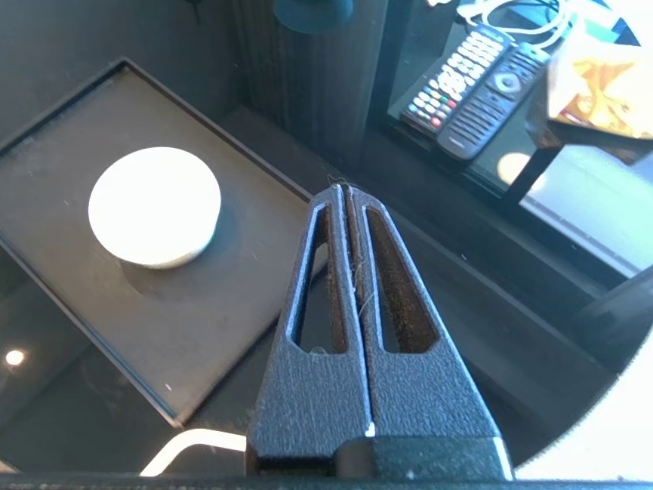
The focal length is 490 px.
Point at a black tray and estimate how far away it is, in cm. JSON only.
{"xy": [175, 321], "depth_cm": 45.6}
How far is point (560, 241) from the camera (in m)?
0.50
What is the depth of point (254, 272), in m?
0.48
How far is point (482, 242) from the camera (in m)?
0.50
